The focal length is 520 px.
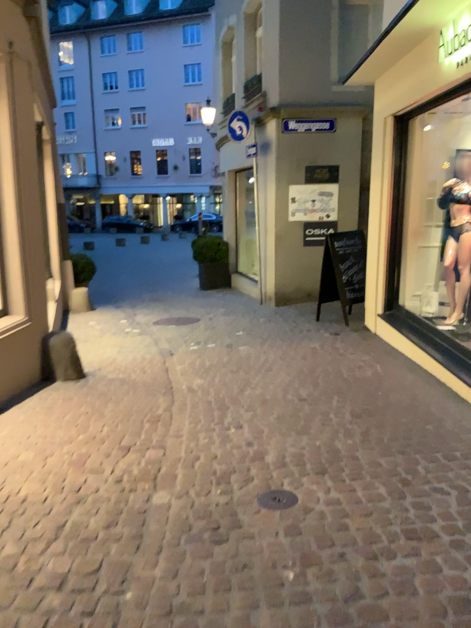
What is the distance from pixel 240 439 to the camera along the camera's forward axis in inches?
135

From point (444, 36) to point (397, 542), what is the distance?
360cm

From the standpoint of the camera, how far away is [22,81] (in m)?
4.43

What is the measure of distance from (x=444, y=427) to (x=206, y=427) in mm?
1597

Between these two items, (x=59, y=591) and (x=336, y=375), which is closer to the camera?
(x=59, y=591)

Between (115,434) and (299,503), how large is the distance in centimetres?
148

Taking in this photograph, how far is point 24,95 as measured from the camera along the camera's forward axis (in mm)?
4469

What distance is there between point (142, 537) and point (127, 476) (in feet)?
2.08

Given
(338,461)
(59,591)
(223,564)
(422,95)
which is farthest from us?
(422,95)

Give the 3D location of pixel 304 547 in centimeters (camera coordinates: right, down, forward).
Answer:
(30, 102, 223)

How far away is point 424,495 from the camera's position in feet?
8.54

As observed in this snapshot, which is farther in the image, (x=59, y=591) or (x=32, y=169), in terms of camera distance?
(x=32, y=169)

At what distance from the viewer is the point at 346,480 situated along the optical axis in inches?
110

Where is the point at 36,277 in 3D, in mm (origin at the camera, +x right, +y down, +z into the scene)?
(-1745, -264, 4633)

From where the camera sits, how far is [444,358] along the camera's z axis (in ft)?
15.4

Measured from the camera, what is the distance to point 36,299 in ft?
15.2

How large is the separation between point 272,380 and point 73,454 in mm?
1956

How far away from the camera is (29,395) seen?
4.42 m

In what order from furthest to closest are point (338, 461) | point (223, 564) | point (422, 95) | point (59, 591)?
point (422, 95)
point (338, 461)
point (223, 564)
point (59, 591)

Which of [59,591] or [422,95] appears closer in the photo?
[59,591]

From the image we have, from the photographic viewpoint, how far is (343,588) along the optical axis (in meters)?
1.96

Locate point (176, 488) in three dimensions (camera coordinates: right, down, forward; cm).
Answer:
(-31, 97, 281)

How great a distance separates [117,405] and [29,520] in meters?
1.69
